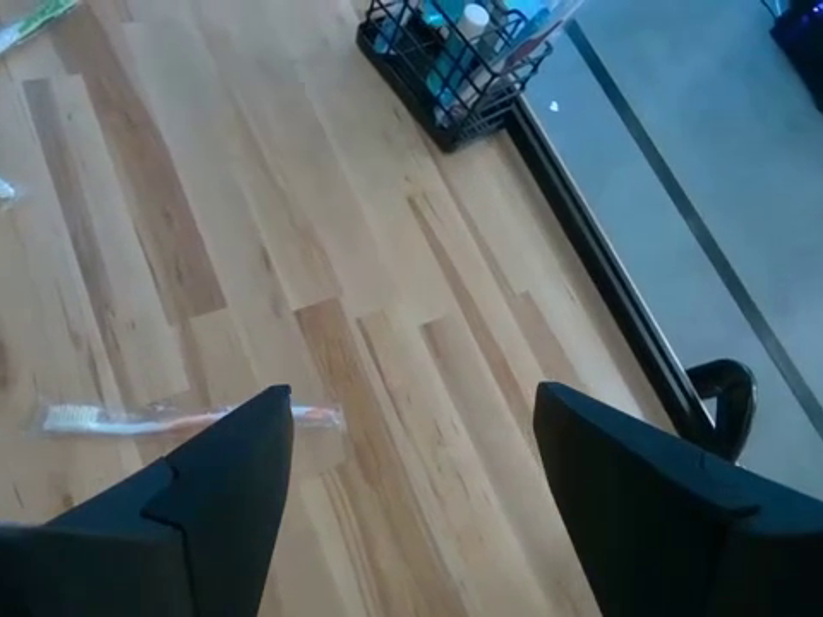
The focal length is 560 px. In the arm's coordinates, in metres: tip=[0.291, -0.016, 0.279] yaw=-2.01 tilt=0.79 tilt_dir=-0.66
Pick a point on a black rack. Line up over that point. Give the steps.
Black rack: at (456, 76)
Where the gripper would land: (289, 502)
Error right in the image ≈ 0.117 m
Error up in the image ≈ 0.350 m
Image right, in the arm's axes = (cos(yaw), sin(yaw)) = (cos(-2.01), sin(-2.01)) = (-0.425, -0.905)
Image up, in the arm's axes = (-sin(yaw), cos(yaw)) = (0.905, -0.425)
Move = error right × image right + error up × image up = 0.117 × (-0.425, -0.905) + 0.350 × (0.905, -0.425) = (0.267, -0.255) m
New position = tip + move = (0.291, -0.016) + (0.267, -0.255) = (0.558, -0.271) m
Distance to move = √(0.267² + (-0.255)²) = 0.369 m
Lined up before the move (within 0.02 m)? 0.369 ≥ 0.02, so no
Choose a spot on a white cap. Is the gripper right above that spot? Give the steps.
White cap: at (472, 24)
Where the gripper would land: (289, 502)
Error right in the image ≈ 0.118 m
Error up in the image ≈ 0.368 m
Image right, in the arm's axes = (cos(yaw), sin(yaw)) = (cos(-2.01), sin(-2.01)) = (-0.425, -0.905)
Image up, in the arm's axes = (-sin(yaw), cos(yaw)) = (0.905, -0.425)
Move = error right × image right + error up × image up = 0.118 × (-0.425, -0.905) + 0.368 × (0.905, -0.425) = (0.283, -0.263) m
New position = tip + move = (0.291, -0.016) + (0.283, -0.263) = (0.574, -0.279) m
Distance to move = √(0.283² + (-0.263)²) = 0.386 m
Lined up (within 0.02 m)? 0.386 ≥ 0.02, so no
